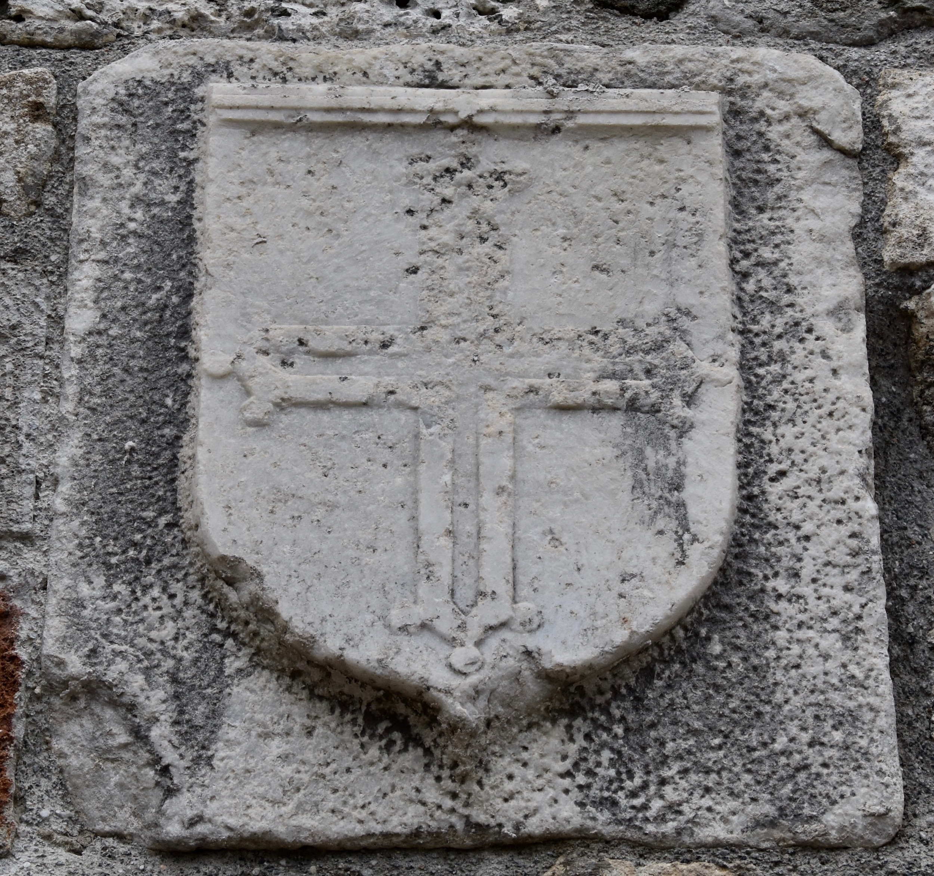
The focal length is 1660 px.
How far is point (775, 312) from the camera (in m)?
1.23
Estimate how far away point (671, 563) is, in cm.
114.4
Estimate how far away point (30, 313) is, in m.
1.23
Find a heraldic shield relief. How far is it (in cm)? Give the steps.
Location: (463, 379)
Endpoints: (454, 94), (477, 715)
Size in pixels = sqrt((477 - 454)^2 + (715 - 94)^2) = 621 px
True size: about 44.0 cm
Depth = focal length * true size / size in pixels = 1660 * 44.0 / 621 = 117.6 cm
